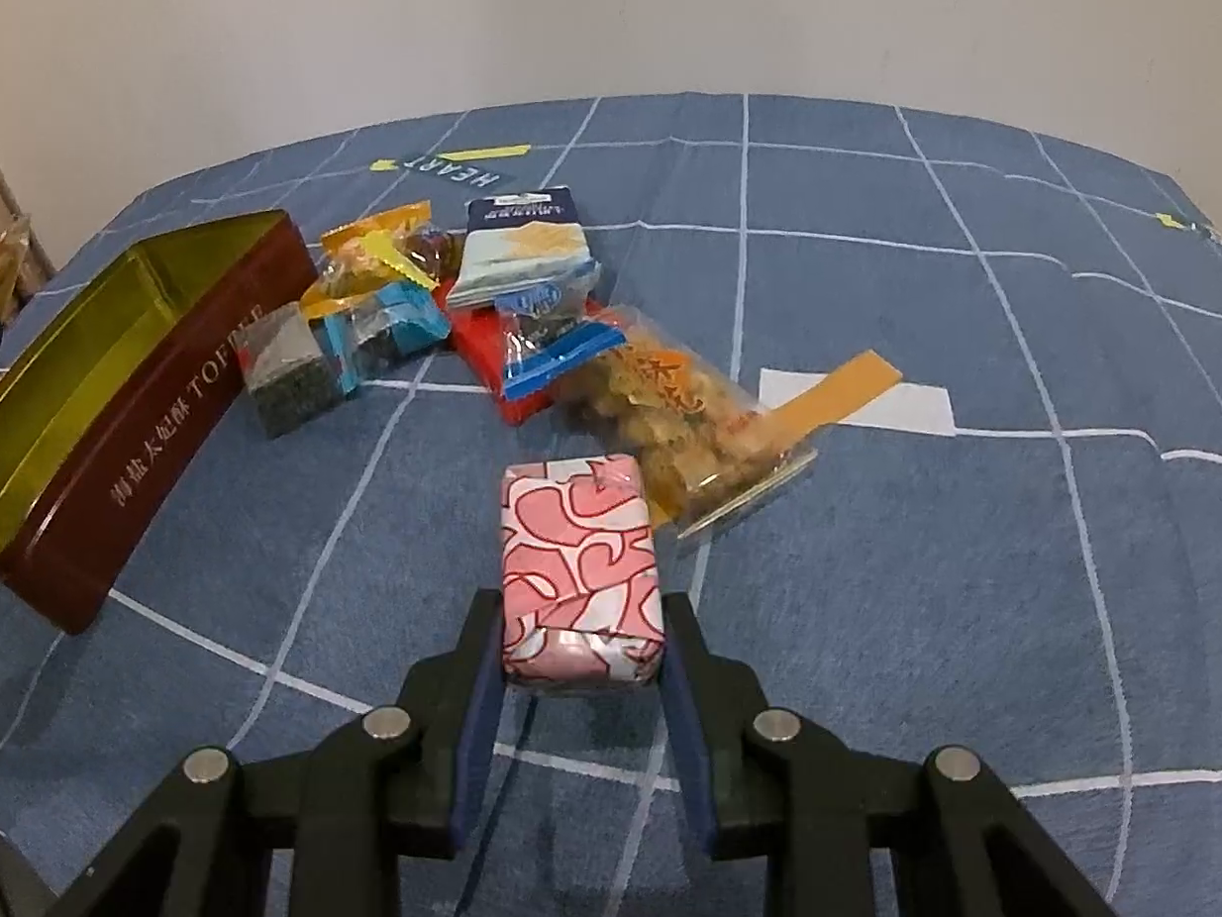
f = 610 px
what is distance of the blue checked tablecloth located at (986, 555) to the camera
0.152m
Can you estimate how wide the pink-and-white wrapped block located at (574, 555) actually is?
0.030m
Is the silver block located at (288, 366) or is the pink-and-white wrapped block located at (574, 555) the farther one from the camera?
the silver block
